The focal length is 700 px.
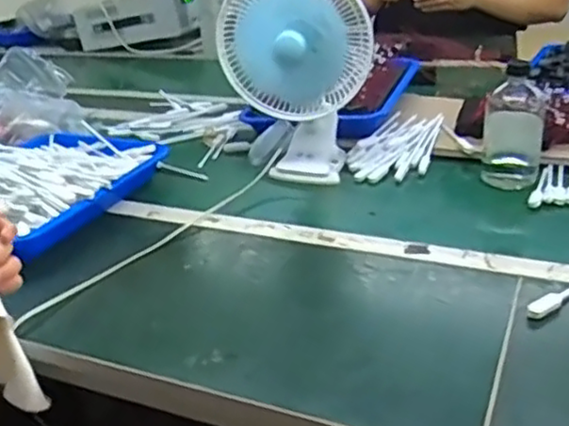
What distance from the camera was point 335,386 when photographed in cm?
64.6

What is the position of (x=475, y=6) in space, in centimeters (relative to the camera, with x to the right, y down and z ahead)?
(50.4, -55.1, 188.4)

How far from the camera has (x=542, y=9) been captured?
6.310 feet

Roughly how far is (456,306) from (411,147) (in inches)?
16.78

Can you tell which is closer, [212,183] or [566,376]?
[566,376]

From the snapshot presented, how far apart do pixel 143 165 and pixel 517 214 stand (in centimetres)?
54.8

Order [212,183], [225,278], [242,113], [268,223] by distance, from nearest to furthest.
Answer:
[225,278], [268,223], [212,183], [242,113]

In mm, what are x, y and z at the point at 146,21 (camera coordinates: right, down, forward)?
(-399, -555, 1983)

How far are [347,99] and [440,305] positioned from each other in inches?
15.46

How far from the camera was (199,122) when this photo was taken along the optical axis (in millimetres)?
1354

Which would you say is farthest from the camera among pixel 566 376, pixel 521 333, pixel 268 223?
pixel 268 223

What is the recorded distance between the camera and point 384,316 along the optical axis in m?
0.73

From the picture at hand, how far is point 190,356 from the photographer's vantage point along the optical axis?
0.68 metres

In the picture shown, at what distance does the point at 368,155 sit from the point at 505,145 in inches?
8.00

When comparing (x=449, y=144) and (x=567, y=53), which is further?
(x=567, y=53)

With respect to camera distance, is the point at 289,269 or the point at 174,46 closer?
the point at 289,269

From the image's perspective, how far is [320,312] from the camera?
0.75 meters

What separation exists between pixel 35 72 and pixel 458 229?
0.84 metres

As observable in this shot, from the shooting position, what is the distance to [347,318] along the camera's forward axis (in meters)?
0.74

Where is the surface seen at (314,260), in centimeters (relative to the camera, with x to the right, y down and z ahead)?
(3.5, 5.8, 84.9)

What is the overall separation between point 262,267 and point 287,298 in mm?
70

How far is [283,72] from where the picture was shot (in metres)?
1.00

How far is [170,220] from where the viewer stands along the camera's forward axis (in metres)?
0.96
